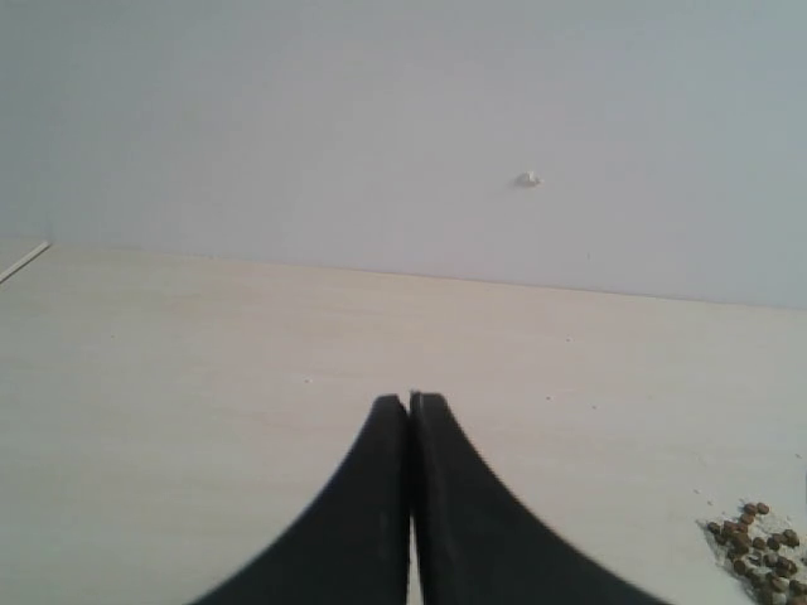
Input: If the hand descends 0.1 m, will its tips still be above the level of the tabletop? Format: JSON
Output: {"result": true}
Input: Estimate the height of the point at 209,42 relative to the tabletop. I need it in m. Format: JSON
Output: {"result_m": 0.241}
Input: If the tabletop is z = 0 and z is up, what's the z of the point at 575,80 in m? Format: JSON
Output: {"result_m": 0.238}
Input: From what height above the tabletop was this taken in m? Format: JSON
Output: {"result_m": 0.301}
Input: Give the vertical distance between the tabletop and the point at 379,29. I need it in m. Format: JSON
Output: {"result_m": 0.268}
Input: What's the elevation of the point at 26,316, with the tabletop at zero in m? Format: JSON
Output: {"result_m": 0.000}
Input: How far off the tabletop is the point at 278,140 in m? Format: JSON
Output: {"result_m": 0.149}
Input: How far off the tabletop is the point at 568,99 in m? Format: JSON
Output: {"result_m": 0.219}
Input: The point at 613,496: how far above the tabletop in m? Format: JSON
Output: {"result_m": 0.000}
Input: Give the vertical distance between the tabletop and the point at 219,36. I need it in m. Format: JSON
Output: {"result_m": 0.248}
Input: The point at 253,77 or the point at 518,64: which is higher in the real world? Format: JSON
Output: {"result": "point at 518,64"}
